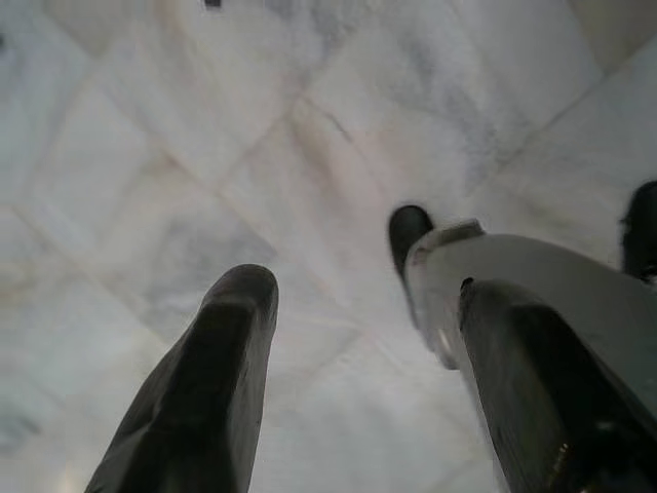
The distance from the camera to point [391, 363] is 25.8 in.
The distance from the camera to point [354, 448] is 27.0 in.
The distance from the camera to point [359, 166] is 24.2 in.
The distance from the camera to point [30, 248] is 27.9 in.
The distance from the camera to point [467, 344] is 4.0 in.
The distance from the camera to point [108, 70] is 25.1 in.
